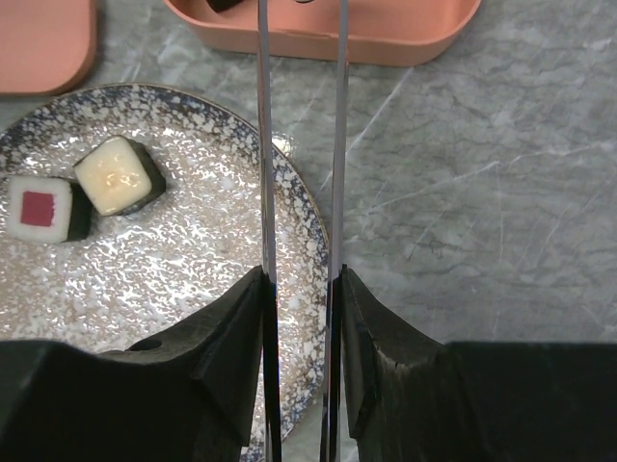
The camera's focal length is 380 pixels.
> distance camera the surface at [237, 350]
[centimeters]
Approximately 7.4 cm.
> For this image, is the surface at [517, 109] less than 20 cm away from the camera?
no
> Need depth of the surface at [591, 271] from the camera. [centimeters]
It's about 25.2 cm away.
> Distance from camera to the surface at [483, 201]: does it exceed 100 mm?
yes
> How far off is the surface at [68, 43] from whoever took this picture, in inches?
The camera is 10.0 in from the surface at [68, 43].
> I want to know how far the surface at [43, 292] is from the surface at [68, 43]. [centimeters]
Somewhere around 17.2 cm.
